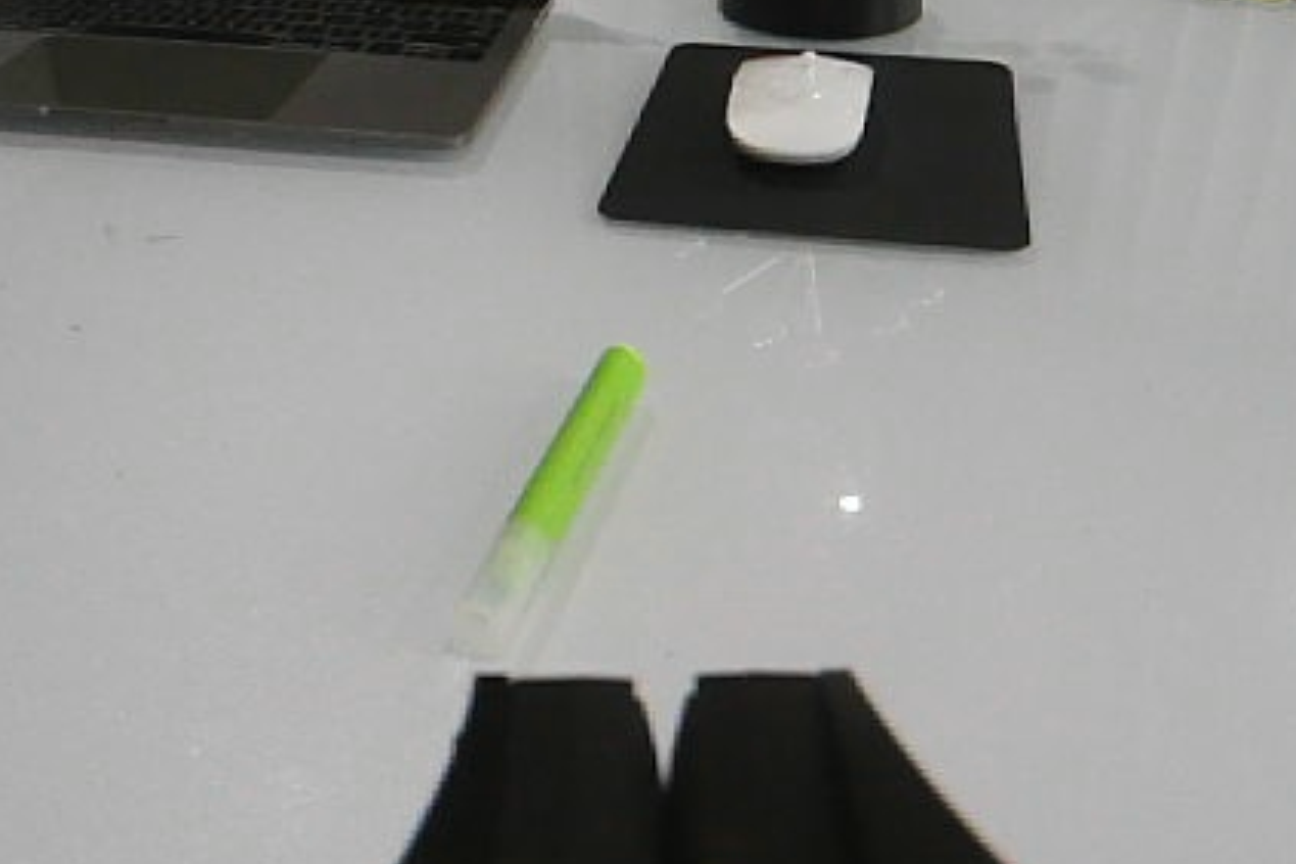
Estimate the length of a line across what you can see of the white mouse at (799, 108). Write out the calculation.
True span ≈ 5.6 cm
Endpoints: (727, 108), (865, 108)
Apparent span = 865 - 727 = 138 px
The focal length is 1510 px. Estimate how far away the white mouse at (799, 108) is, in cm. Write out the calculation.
Distance from the camera = focal length × true span / apparent span = 1510 × 5.6 / 138 = 61.3 cm
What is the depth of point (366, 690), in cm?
35.6
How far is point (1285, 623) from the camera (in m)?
0.382
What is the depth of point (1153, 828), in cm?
32.4
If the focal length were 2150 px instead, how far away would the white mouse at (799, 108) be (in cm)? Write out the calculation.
Distance from the camera = focal length × true span / apparent span = 2150 × 5.6 / 138 = 87.2 cm
